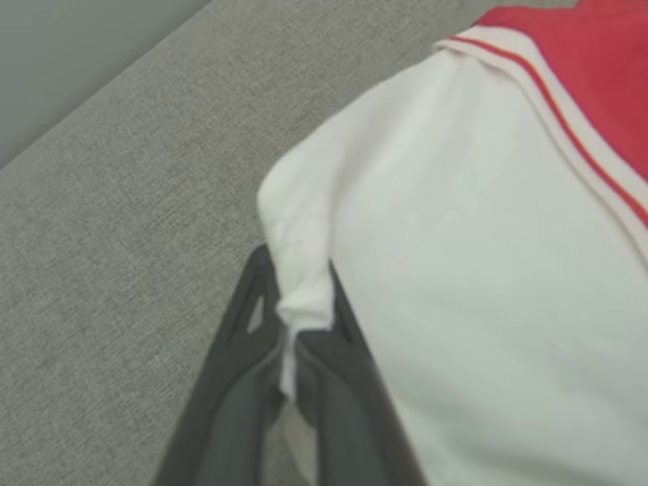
1. Checking: how far is pixel column 493, row 470 from my camera right now in millimeters? Reply in plain English.
As far as I can tell, pixel column 493, row 470 is 122 millimeters from the camera.
2. I'm wondering how far pixel column 463, row 420 is from pixel column 413, row 175. In millimeters, please. Reply in plain English.
As the crow flies, pixel column 413, row 175 to pixel column 463, row 420 is 54 millimeters.
3. i need the depth for pixel column 330, row 84
In millimeters, please. Reply in plain English.
From where the picture was taken, pixel column 330, row 84 is about 235 millimeters away.
4. I'm trying to figure out if pixel column 7, row 127 or pixel column 463, row 420 is closer to the camera. Which? Reply in plain English.
Between pixel column 7, row 127 and pixel column 463, row 420, the lens is nearest to pixel column 463, row 420.
